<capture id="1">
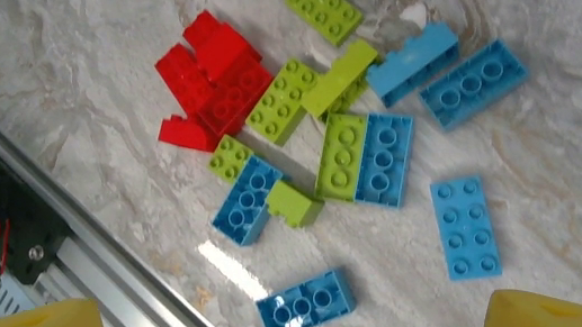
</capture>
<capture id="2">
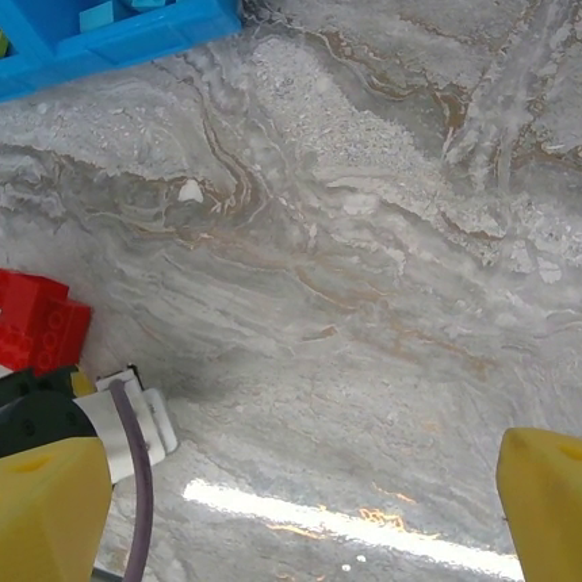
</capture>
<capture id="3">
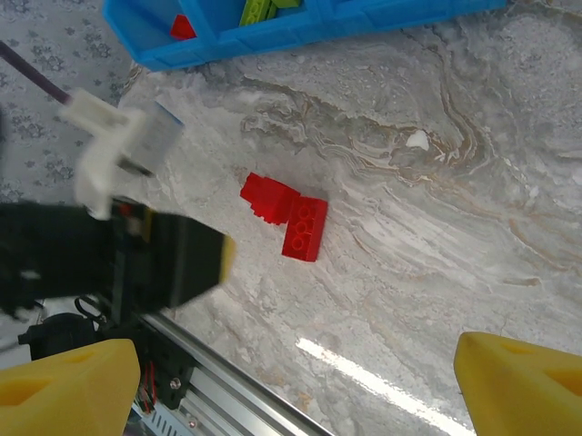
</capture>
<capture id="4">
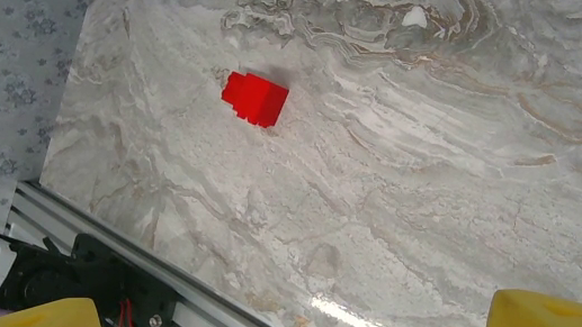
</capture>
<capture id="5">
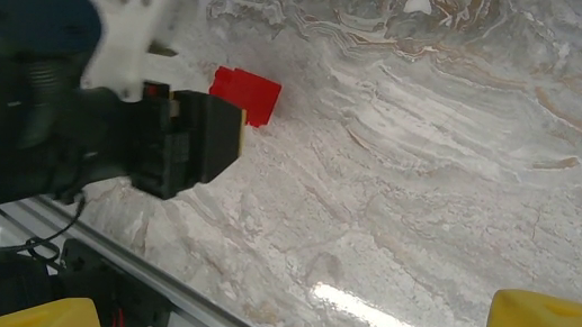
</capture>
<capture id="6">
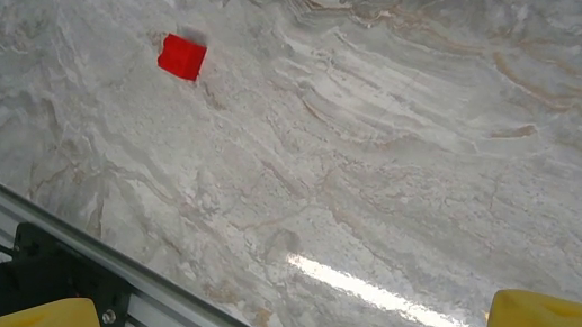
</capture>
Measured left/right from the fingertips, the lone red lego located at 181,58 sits nine centimetres to the left.
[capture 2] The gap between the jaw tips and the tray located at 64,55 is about forty centimetres.
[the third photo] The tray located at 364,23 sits thirty-four centimetres from the camera.
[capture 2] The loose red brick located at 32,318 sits thirty-eight centimetres from the gripper's fingertips.
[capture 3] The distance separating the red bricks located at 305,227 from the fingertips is twenty-seven centimetres.
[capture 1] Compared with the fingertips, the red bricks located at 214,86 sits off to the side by six centimetres to the left.
